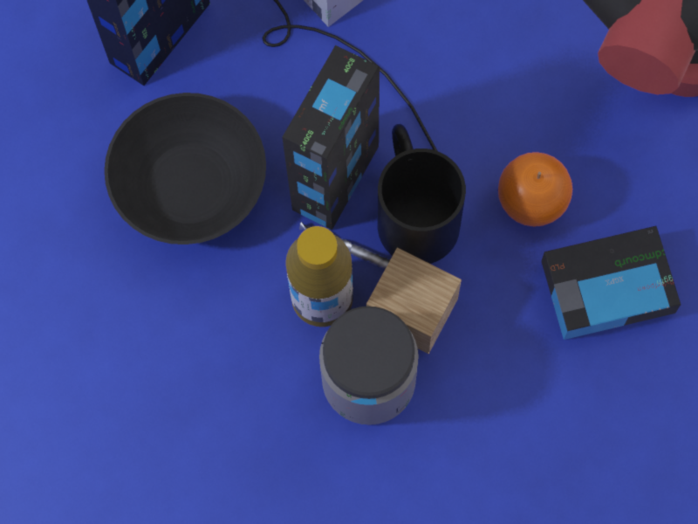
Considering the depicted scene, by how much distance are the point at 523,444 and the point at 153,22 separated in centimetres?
45.7

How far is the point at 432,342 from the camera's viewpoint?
4.367ft

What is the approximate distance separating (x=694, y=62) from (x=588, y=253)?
190 millimetres

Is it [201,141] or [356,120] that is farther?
[201,141]

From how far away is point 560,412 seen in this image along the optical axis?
4.373ft

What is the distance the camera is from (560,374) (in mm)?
1342

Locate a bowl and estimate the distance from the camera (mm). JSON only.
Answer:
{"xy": [185, 168], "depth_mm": 1396}

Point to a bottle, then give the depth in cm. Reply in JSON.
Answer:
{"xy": [319, 276], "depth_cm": 125.0}

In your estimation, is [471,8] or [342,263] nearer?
[342,263]

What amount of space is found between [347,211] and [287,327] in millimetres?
112

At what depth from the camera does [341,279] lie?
1.264m

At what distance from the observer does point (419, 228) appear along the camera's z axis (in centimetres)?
128.7

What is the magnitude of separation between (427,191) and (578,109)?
15.0 centimetres

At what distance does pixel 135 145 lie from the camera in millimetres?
1384

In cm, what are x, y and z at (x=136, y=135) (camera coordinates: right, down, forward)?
(-17.8, -10.6, 138.2)

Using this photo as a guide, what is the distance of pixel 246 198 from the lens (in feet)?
4.489

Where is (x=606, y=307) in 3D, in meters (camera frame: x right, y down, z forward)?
(0.208, 0.037, 1.330)

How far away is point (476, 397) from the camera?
1337mm

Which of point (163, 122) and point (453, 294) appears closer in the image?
point (453, 294)
